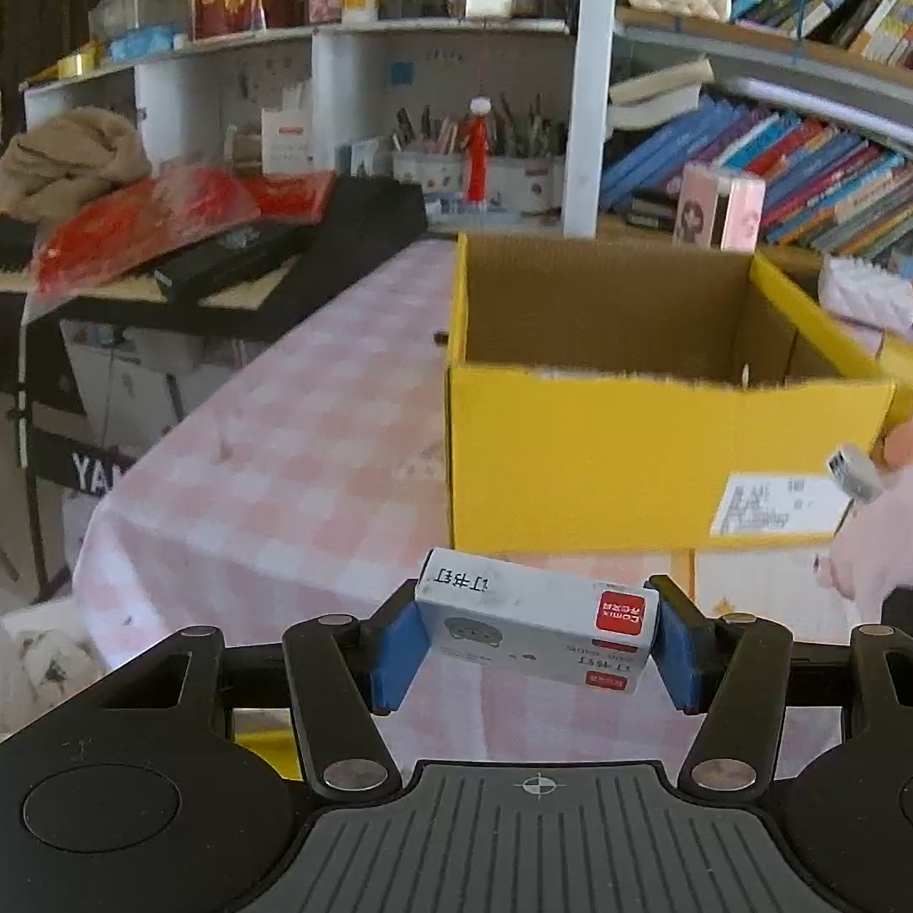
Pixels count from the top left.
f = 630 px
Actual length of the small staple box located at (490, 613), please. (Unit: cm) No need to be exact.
It's about 5 centimeters long.
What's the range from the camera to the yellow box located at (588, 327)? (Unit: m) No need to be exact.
The depth is 0.50 meters.
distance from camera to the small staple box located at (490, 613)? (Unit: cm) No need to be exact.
Depth: 12 centimeters.
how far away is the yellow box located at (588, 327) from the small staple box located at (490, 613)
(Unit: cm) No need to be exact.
Close to 40 centimeters.
